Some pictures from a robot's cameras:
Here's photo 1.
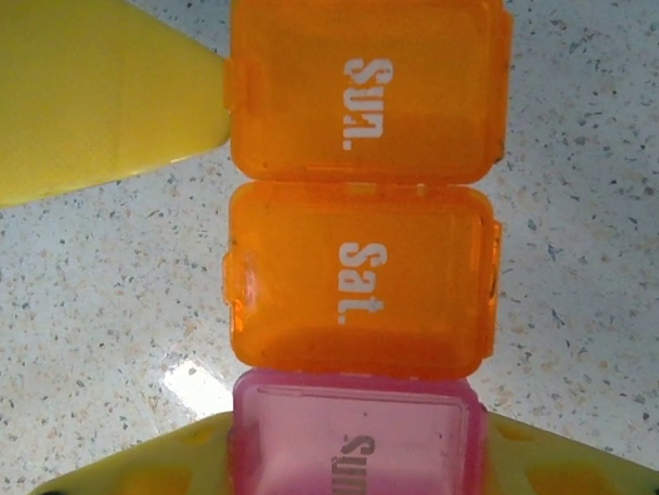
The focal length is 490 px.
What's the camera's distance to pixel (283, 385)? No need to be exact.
~7 centimetres
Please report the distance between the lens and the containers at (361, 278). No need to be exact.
~7 centimetres
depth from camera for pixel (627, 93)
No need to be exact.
~17 centimetres
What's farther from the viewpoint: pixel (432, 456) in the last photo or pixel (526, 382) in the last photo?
Pixel (526, 382) in the last photo
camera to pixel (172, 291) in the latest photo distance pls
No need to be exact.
~21 centimetres
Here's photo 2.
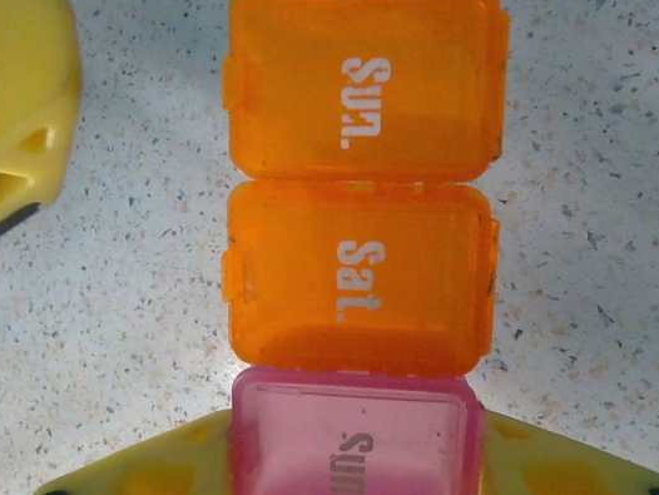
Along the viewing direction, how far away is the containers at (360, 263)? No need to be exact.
~7 centimetres
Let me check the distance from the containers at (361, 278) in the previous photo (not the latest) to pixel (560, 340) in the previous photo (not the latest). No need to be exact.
~13 centimetres
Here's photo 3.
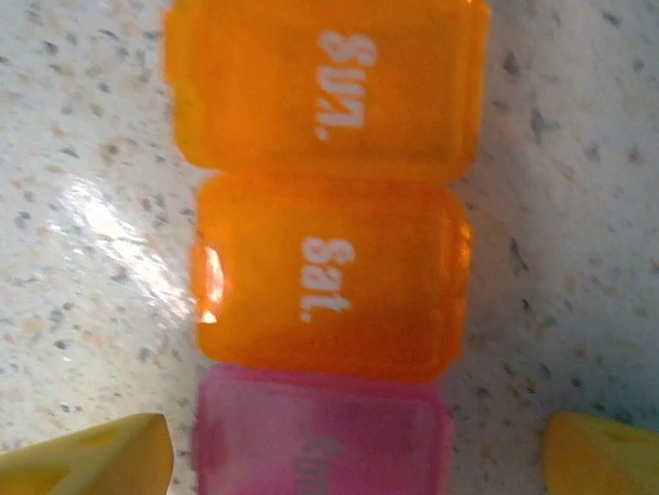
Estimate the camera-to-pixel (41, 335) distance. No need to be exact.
~11 centimetres
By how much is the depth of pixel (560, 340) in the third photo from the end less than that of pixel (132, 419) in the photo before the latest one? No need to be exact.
4 centimetres
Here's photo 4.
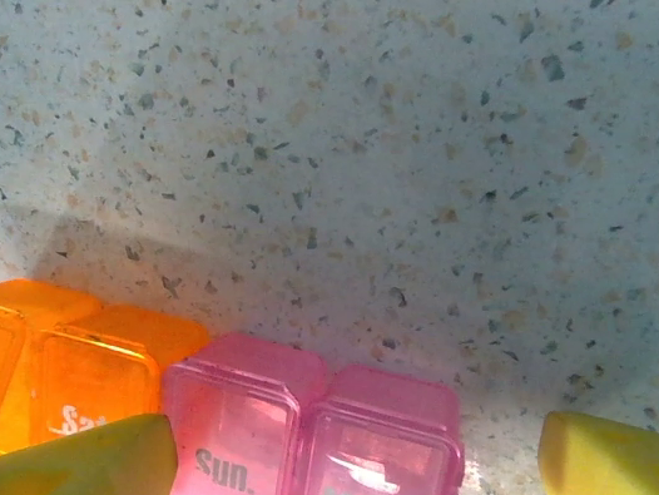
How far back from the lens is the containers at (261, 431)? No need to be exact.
~9 centimetres
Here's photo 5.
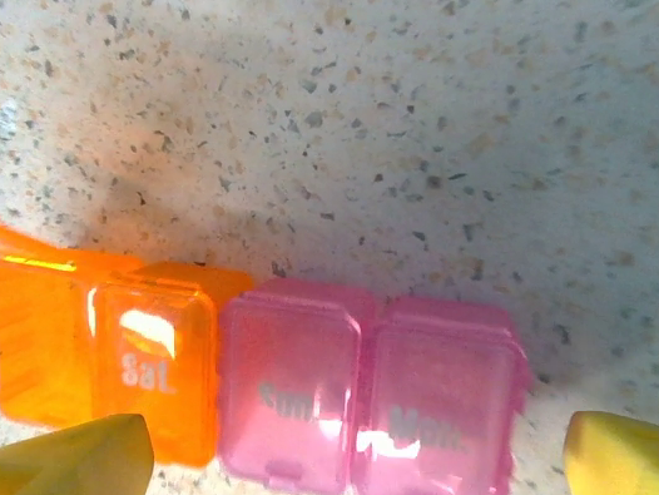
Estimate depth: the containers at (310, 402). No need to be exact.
~9 centimetres
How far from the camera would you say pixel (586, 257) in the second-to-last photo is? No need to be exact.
~9 centimetres
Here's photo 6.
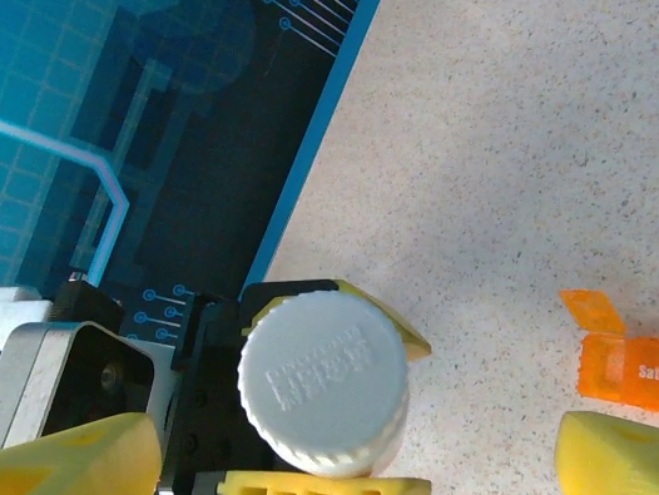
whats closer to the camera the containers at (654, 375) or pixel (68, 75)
The containers at (654, 375)
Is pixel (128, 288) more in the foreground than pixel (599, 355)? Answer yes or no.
No
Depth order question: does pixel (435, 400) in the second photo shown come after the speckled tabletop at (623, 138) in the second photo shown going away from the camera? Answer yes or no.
No
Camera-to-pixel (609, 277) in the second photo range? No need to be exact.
~15 centimetres
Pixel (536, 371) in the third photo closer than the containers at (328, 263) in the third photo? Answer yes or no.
No
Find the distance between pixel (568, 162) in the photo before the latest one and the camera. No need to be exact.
~10 centimetres
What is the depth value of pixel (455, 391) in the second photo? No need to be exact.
~7 centimetres
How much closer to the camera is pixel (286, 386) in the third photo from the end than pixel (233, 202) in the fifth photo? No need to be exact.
3 centimetres
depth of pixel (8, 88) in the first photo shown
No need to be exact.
~8 centimetres
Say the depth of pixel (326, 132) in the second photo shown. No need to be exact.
~7 centimetres
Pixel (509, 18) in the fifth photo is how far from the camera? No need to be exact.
~9 centimetres
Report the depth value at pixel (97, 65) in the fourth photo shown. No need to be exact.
~11 centimetres
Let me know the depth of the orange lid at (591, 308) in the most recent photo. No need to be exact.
~28 centimetres
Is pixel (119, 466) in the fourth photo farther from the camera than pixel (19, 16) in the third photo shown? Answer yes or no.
No
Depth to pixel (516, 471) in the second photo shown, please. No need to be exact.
~7 centimetres
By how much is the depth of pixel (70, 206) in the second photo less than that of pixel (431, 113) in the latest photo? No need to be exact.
30 centimetres
